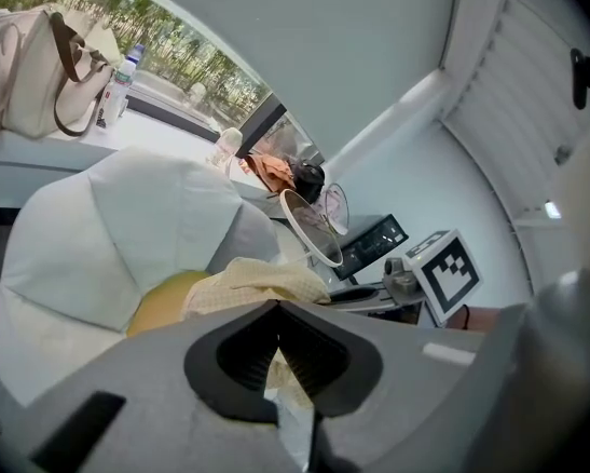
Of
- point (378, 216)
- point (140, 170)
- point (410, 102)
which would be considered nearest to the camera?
point (140, 170)

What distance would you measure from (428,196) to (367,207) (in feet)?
3.173

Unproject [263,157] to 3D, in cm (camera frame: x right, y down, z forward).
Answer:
(-20.7, -53.8, 101.1)

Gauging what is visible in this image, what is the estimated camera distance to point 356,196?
249.3 cm

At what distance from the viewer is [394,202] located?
89.77 inches

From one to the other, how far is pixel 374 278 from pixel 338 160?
1.862 metres

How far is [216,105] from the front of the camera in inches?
29.22

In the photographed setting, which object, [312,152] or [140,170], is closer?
[140,170]

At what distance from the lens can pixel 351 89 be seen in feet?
2.639

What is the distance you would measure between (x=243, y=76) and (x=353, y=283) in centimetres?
279.6

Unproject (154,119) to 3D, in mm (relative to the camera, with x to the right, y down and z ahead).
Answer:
(-576, -478, 427)

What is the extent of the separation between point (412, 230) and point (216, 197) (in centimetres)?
265.6

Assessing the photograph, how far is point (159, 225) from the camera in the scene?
35.1 cm

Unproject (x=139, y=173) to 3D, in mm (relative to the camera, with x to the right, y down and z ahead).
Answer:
(-365, -142, 268)

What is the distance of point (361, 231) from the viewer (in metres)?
2.492

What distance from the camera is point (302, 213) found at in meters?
1.381

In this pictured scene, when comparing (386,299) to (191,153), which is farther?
(191,153)

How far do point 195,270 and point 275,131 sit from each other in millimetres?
1232

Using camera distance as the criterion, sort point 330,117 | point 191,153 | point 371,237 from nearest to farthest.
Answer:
point 191,153 → point 330,117 → point 371,237

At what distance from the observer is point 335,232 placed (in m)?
1.556

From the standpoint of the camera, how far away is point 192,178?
41.3cm

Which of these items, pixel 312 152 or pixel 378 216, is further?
pixel 378 216

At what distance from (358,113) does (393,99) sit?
524 mm
